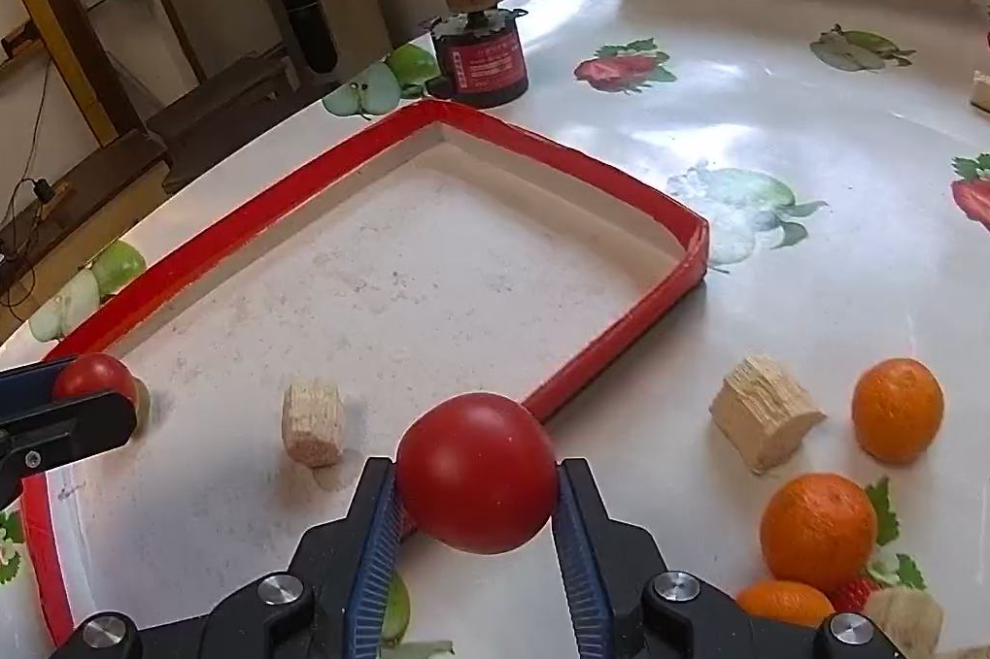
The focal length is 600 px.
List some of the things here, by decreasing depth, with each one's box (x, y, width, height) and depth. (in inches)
- red-rimmed white tray: [23, 100, 685, 543], 11.5 in
- wooden block: [282, 379, 62, 89], 8.3 in
- green vegetable: [380, 573, 31, 75], 7.0 in
- wooden block: [710, 356, 115, 118], 6.8 in
- orange fruit: [851, 358, 93, 106], 6.1 in
- orange fruit: [760, 474, 117, 118], 5.4 in
- orange fruit: [734, 579, 101, 49], 5.0 in

